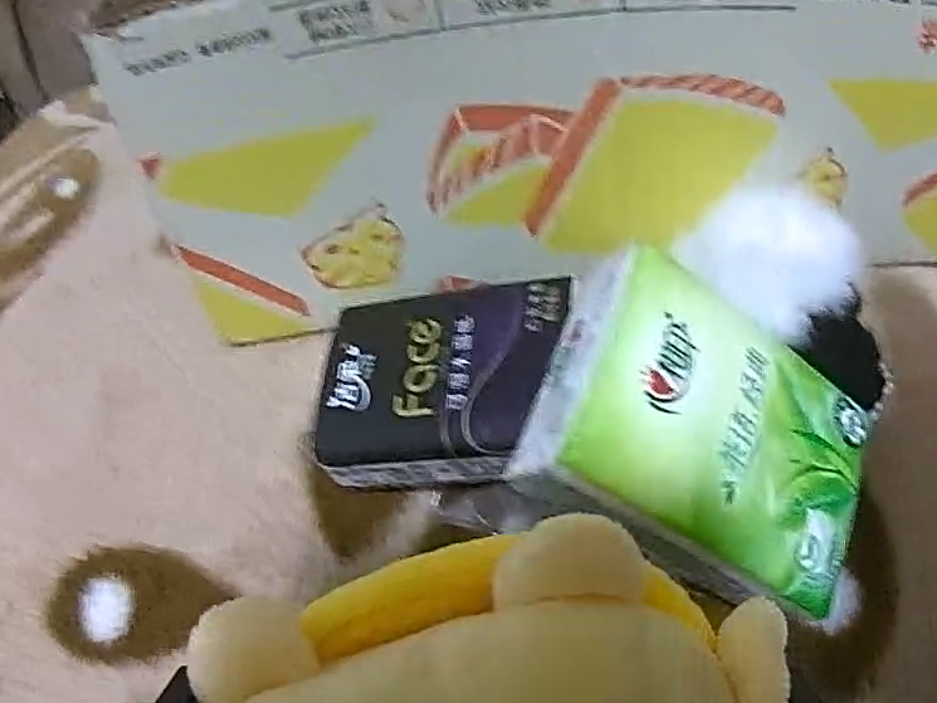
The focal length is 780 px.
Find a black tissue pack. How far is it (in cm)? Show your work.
Pixel: (439, 403)
Edges: (436, 294), (451, 487)
Span in pixels = √((451 − 436)² + (487 − 294)²) = 194 px
Real span ≈ 4.8 cm
Depth = focal length × real span ÷ span in pixels = 780 × 4.8 ÷ 194 = 19.3 cm
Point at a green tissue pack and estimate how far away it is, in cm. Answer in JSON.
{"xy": [701, 454], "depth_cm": 14.3}
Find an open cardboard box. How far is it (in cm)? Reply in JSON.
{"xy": [565, 66], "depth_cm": 16.2}
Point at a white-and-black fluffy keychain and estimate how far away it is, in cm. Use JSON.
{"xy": [790, 267], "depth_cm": 16.6}
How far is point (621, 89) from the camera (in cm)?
16.8
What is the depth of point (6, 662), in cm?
18.3
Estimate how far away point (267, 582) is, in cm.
18.7
